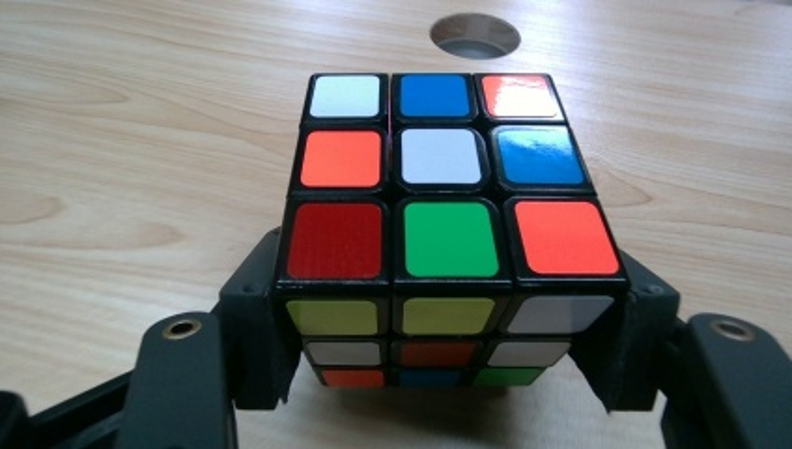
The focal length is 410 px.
Query: width of the colour cube?
Result: 5.3 centimeters
Query: Quick one: depth of the colour cube?
Result: 6.2 centimeters
